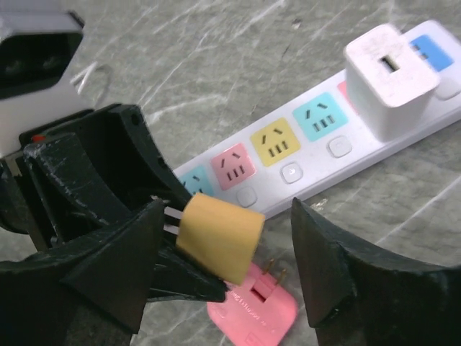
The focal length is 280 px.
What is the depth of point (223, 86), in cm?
31.4
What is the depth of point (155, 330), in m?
0.263
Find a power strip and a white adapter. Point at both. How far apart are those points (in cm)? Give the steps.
Power strip: at (260, 169), depth ≈ 23.7 cm
White adapter: at (391, 84), depth ≈ 16.3 cm
Gap across the image ≈ 8.5 cm
Depth gap = 23.7 − 16.3 = 7.4 cm
Total distance = √(gap across the image² + depth gap²) = √(8.5² + 7.4²) = 11.3 cm
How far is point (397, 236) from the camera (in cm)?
21.4
